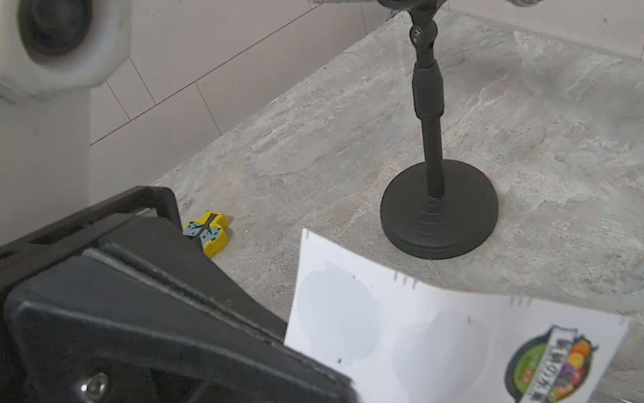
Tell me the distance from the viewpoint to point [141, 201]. 17.6 centimeters.
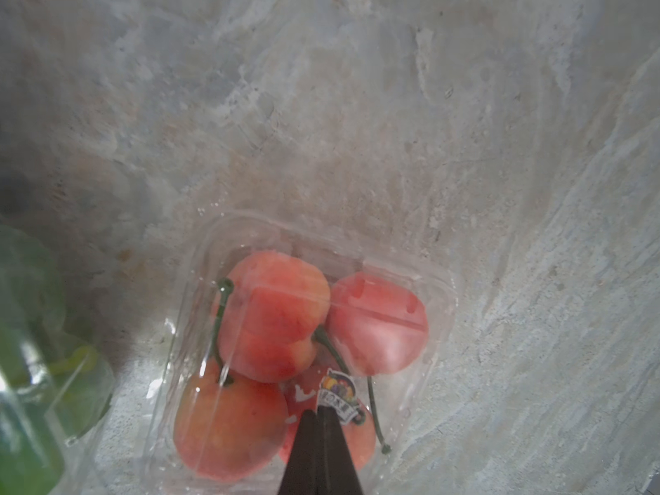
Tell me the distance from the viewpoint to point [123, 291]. 10.4 centimeters.
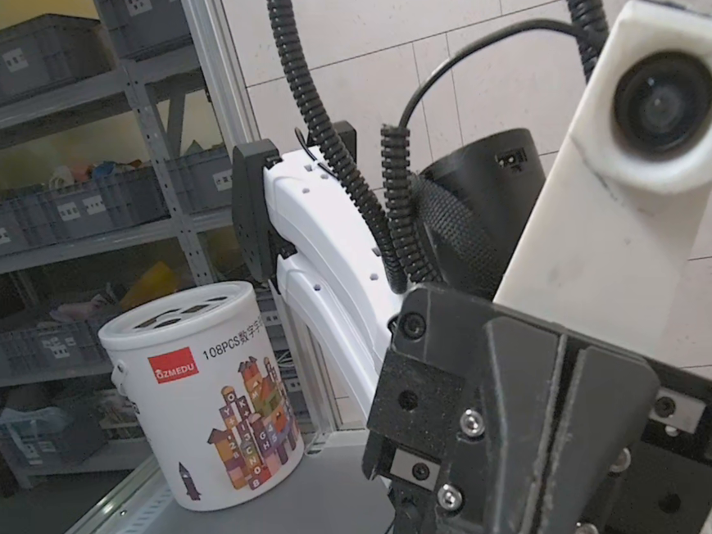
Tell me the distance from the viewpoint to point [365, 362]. 32.7 centimeters.
